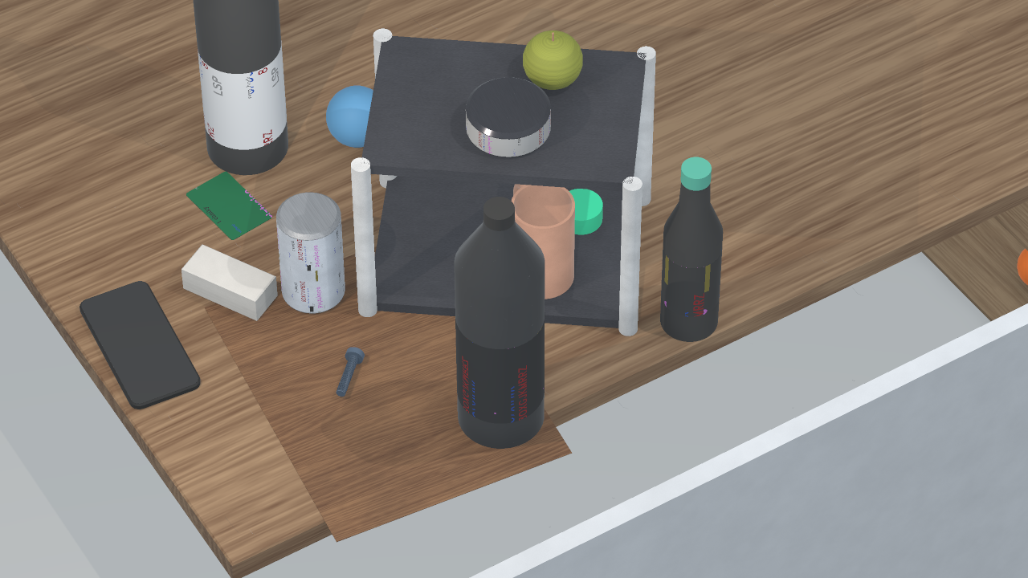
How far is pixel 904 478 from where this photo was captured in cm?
356.1

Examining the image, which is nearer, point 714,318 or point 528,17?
point 714,318

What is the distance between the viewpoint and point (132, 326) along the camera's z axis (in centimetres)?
391.1

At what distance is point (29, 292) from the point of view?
5013 mm

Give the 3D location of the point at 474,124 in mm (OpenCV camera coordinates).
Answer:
(-39, -163, 3759)

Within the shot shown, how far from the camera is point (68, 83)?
415.4 cm

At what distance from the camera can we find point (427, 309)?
3924mm

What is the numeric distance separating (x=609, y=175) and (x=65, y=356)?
4.526 ft

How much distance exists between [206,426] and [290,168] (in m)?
0.364

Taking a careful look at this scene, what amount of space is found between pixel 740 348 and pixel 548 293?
1.059 meters

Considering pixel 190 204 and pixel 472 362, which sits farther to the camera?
pixel 190 204

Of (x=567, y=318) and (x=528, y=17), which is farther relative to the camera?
(x=528, y=17)

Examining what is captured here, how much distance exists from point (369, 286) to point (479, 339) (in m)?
0.237

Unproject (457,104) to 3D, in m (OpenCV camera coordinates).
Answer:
(-0.057, -0.186, 3.822)

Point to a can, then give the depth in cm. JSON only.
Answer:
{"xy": [507, 117], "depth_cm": 376.1}

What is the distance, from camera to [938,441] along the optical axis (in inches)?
139.75

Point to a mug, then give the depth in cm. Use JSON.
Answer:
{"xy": [549, 230], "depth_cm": 384.8}

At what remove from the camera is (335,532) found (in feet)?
12.281

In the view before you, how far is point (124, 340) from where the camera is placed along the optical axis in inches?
153.48
